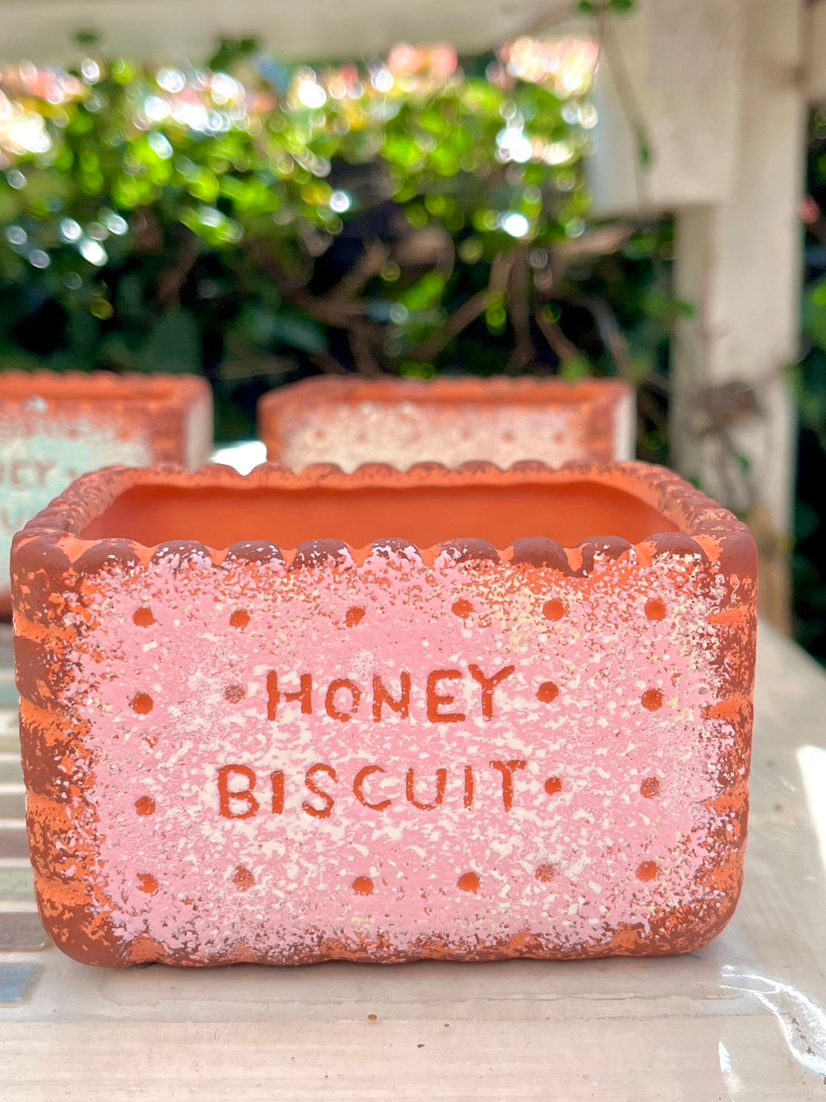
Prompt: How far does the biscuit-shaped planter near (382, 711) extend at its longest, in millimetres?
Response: I make the biscuit-shaped planter near (382, 711) about 165 mm.

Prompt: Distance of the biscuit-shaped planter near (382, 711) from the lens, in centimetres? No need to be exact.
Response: Approximately 37 cm.

